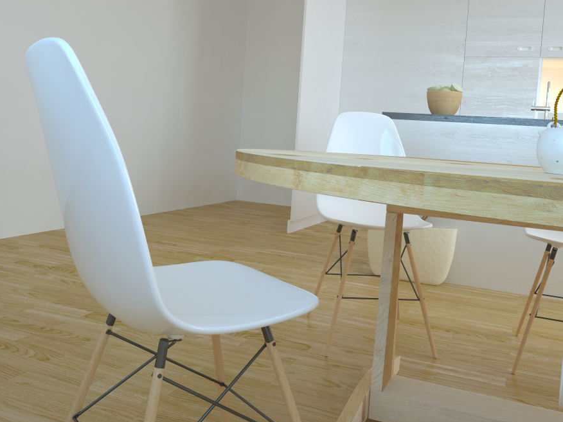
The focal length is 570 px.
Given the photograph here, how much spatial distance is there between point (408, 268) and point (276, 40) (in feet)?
12.3

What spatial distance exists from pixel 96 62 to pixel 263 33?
7.98 ft

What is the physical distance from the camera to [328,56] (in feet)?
15.9

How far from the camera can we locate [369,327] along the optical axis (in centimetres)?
241

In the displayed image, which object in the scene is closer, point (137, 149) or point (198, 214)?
point (137, 149)

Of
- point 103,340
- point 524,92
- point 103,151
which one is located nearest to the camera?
point 103,151

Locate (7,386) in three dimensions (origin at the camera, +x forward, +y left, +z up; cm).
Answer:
(171, 79, -50)

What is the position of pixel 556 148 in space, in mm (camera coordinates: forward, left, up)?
(1274, -627, 142)

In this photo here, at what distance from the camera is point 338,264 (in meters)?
3.53

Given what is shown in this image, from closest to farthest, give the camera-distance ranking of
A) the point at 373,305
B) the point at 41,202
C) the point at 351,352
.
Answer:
1. the point at 351,352
2. the point at 373,305
3. the point at 41,202

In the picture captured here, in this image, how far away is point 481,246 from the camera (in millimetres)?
3155

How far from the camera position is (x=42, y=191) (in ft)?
12.9

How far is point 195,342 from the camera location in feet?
7.01

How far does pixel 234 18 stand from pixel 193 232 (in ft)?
9.11

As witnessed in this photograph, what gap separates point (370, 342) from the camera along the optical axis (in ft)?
7.35

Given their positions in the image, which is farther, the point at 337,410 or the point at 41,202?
the point at 41,202

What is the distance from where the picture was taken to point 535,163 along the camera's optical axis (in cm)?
299

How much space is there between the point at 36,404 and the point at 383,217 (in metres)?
1.42

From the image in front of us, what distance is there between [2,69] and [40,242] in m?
1.10

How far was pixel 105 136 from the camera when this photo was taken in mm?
790

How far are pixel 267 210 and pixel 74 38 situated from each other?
256cm

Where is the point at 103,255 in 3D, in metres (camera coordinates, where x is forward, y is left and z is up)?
(0.88, 0.27, -0.07)

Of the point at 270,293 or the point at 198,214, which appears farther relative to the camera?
the point at 198,214
